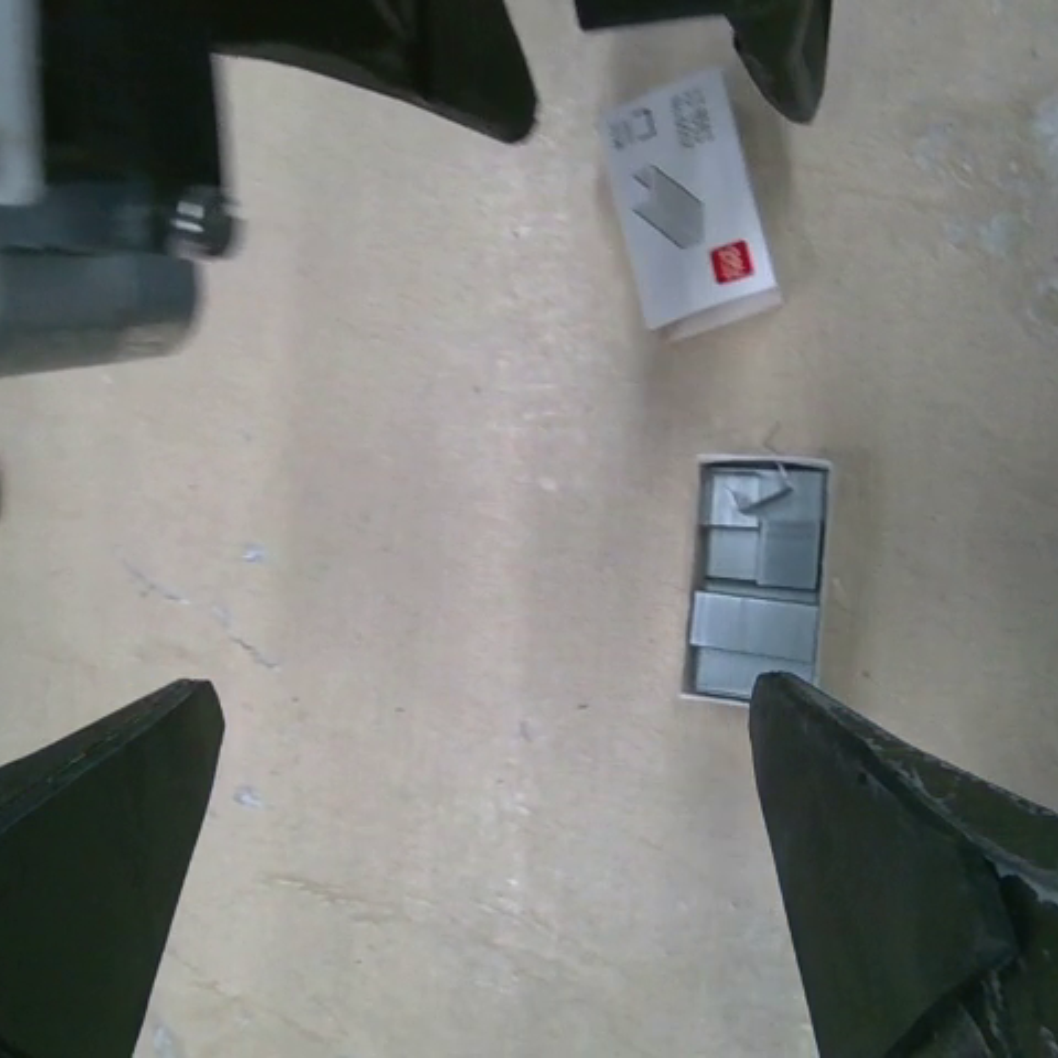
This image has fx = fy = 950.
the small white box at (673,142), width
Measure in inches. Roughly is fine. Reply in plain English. It's about 1 inch across.
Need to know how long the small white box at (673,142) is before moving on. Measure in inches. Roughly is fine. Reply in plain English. I'd say 2 inches.
